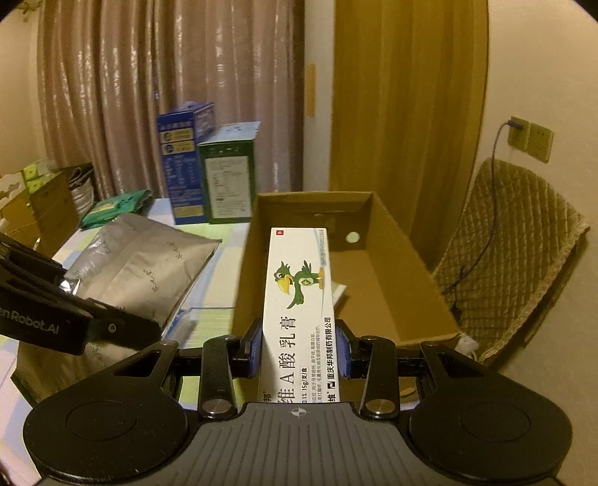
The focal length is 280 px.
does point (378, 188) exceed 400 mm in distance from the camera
yes
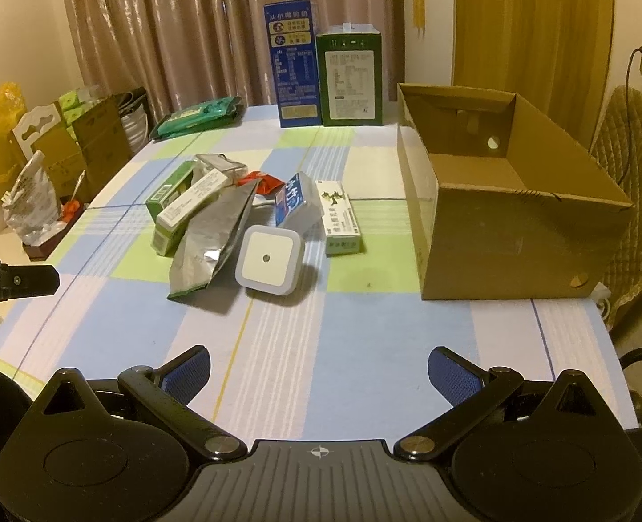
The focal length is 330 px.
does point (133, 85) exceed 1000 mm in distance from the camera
yes
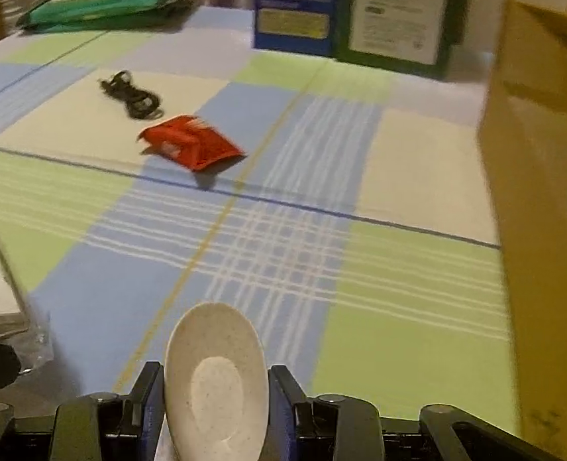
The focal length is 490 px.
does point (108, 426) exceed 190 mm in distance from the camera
no
